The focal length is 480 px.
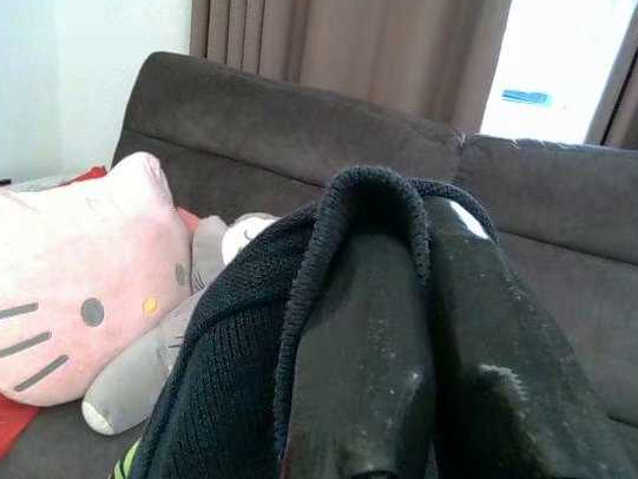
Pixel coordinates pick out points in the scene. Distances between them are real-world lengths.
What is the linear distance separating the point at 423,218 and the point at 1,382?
763mm

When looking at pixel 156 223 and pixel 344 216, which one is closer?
pixel 344 216

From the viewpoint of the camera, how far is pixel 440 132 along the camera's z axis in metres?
1.006

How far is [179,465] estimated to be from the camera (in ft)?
0.287

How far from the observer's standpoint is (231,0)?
1.296m

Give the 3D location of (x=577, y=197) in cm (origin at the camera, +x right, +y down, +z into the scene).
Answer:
(49.3, -8.0, 89.5)

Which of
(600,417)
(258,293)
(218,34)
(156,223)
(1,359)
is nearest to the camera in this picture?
(600,417)

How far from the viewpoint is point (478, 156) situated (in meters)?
0.969

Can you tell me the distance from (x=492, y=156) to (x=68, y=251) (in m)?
0.785

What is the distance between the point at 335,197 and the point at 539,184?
0.949 m

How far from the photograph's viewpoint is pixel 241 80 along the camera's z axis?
44.28 inches

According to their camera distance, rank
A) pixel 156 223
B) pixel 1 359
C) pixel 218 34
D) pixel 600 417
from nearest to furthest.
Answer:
pixel 600 417, pixel 1 359, pixel 156 223, pixel 218 34

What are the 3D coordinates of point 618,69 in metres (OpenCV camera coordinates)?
(0.671, -0.382, 1.040)

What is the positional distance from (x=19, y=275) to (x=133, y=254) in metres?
0.163

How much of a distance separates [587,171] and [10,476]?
1.096 m

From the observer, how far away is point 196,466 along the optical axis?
88 millimetres

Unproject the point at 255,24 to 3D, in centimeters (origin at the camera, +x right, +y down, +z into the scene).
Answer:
(-17.3, -58.6, 129.0)

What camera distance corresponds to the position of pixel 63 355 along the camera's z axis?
2.244 ft

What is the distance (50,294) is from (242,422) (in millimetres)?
703

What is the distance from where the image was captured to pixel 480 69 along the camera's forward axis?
1.122 metres

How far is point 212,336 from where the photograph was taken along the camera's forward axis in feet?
0.294

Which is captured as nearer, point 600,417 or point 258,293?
point 600,417

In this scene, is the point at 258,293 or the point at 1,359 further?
the point at 1,359
